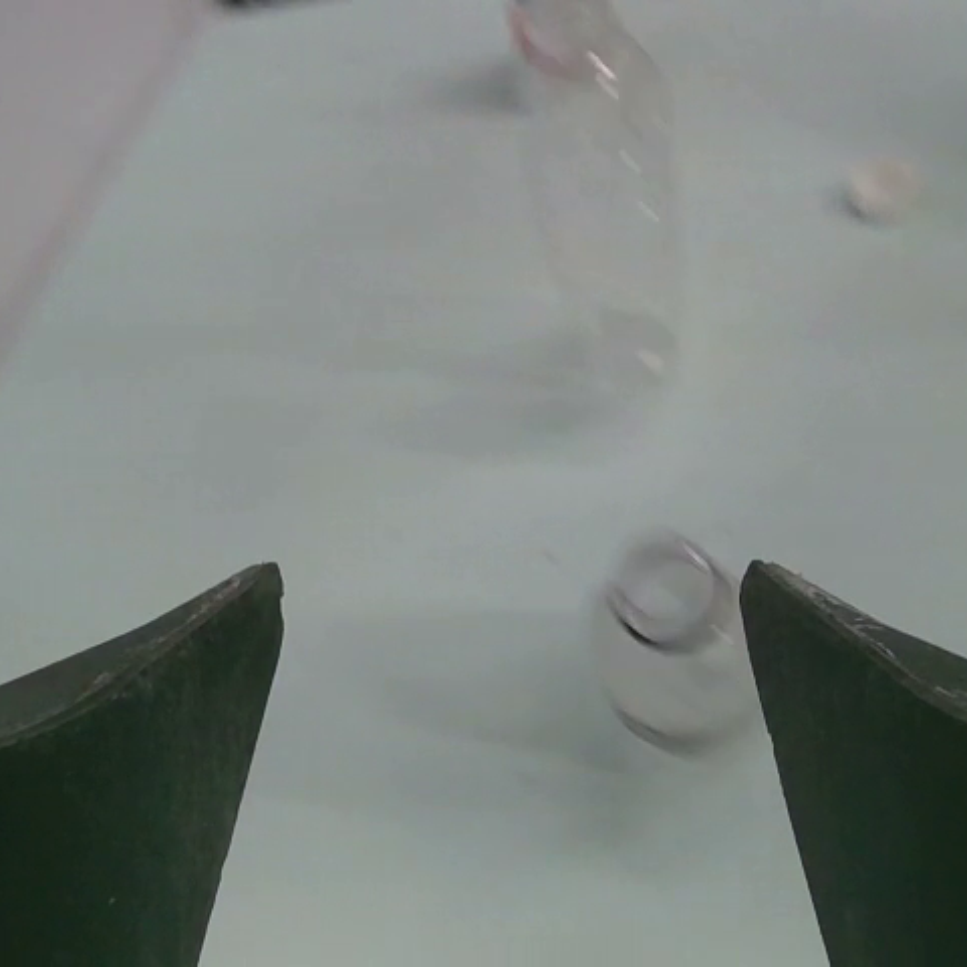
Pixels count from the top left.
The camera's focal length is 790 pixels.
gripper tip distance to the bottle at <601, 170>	42.9 centimetres
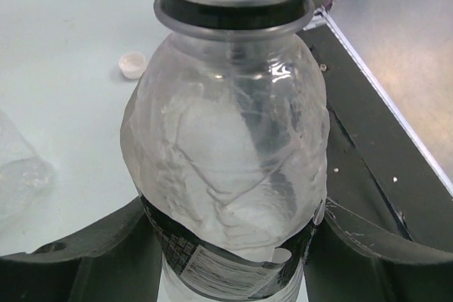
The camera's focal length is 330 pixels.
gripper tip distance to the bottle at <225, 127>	8.2 centimetres
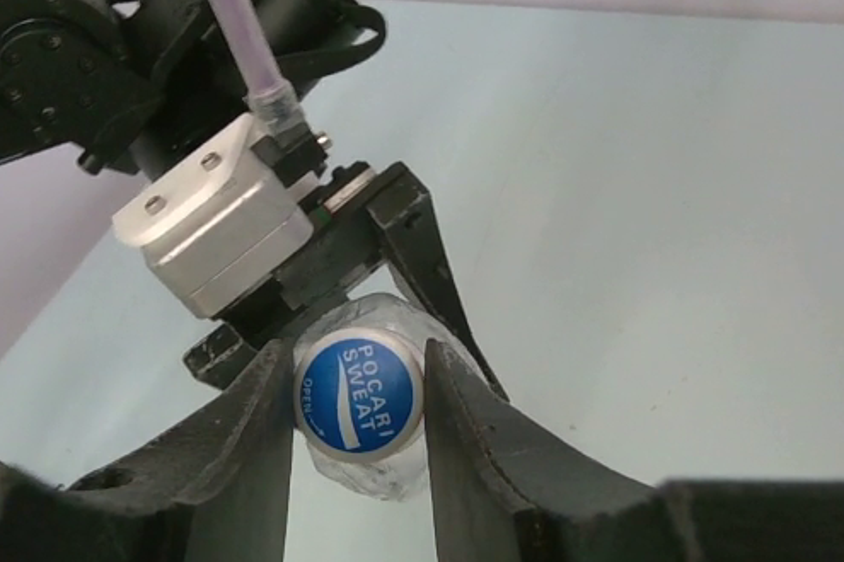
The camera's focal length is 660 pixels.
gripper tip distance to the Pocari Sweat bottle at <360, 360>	2.0 centimetres
